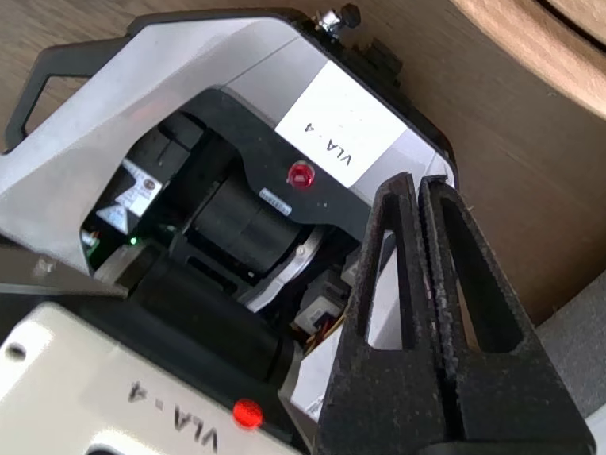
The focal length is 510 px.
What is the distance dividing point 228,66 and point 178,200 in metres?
0.23

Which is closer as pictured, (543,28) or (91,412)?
(543,28)

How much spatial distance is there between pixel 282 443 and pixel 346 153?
30.3cm

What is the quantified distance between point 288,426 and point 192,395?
0.232 feet

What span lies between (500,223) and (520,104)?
18.6cm

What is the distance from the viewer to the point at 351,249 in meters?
0.68

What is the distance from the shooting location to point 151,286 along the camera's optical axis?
0.41 meters

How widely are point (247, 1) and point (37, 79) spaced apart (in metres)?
0.28

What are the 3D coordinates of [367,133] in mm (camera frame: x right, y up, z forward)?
(67, 99, 532)

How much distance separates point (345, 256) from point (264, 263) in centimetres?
10.8

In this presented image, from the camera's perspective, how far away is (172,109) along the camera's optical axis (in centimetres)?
56.3

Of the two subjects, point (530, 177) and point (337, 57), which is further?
point (530, 177)

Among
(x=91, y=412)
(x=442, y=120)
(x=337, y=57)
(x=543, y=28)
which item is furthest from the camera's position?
(x=442, y=120)

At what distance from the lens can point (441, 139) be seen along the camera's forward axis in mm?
559

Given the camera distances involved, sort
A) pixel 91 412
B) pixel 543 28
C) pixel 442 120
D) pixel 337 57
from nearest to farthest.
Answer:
1. pixel 543 28
2. pixel 91 412
3. pixel 337 57
4. pixel 442 120

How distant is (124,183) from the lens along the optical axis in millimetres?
660

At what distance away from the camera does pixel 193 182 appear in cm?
67.3

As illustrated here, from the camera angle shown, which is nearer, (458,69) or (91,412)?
(91,412)

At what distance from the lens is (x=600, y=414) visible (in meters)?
0.57

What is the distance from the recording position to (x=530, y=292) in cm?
80.6

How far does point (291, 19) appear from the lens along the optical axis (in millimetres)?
501

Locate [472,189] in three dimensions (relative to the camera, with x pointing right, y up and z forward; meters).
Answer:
(0.255, 0.057, 0.756)

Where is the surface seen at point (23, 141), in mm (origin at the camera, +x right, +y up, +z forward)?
(-324, 101, 639)
